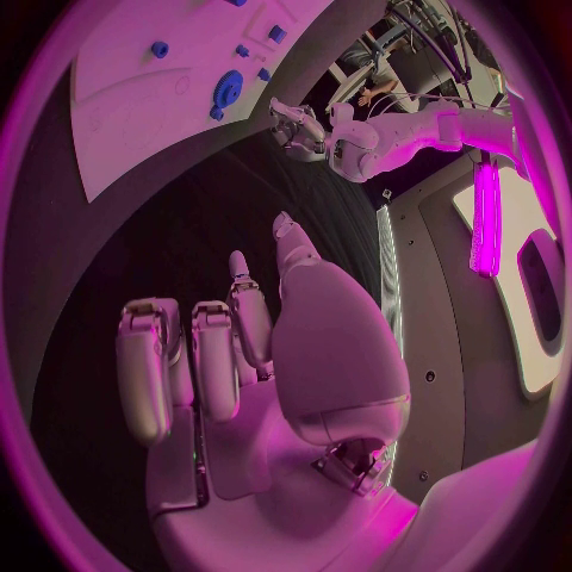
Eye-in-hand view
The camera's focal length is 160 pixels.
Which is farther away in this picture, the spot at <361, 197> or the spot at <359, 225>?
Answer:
spot at <361, 197>
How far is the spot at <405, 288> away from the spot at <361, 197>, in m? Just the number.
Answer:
1.36
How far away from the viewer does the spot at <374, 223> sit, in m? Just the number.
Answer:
2.29
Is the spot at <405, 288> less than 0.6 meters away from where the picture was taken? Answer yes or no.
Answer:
no
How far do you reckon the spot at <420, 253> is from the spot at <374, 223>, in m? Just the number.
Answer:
0.99
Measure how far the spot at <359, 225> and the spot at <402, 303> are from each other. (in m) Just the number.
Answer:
0.87
